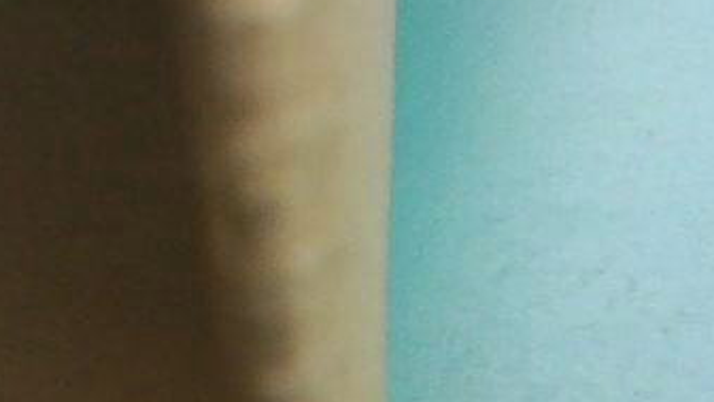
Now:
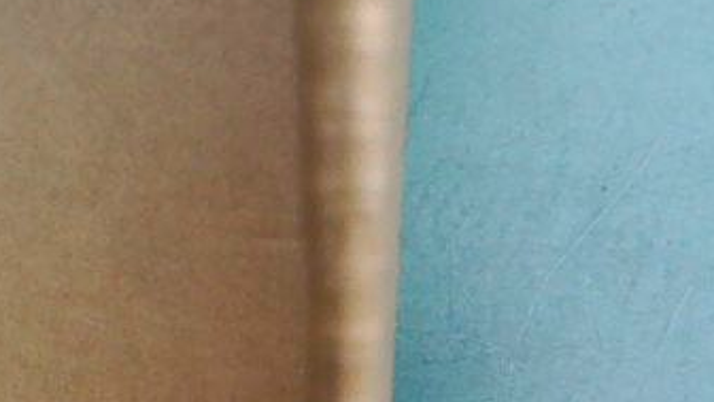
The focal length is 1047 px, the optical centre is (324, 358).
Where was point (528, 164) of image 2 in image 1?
out of view
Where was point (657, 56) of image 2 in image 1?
[706, 297]
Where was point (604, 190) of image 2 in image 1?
out of view
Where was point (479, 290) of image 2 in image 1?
out of view
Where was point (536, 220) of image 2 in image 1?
out of view
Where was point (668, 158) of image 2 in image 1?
out of view
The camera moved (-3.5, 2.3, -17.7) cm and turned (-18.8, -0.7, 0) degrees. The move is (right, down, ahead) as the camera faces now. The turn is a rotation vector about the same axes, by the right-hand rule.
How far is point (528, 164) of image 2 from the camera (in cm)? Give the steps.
Match in image 1: out of view, so can't triangulate
Depth: about 40.2 cm
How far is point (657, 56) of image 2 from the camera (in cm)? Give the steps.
Match in image 1: (706, 297)
Lens distortion: small
Without the rotation = (706, 297) rotated by (18.8, 0.7, 0) degrees = (751, -69)
Disparity in y = -69 - 56 = -125 px
Pixels from centre = -69 - 358 = -427 px
Depth = (focal length * move down - pixels from centre * move ahead) / disparity = (1047 * 2.3 - (-427) * (-17.7)) / (-125) = (2408.1 - 7557.9) / (-125) = -5149.8 / (-125) = 41.2 cm
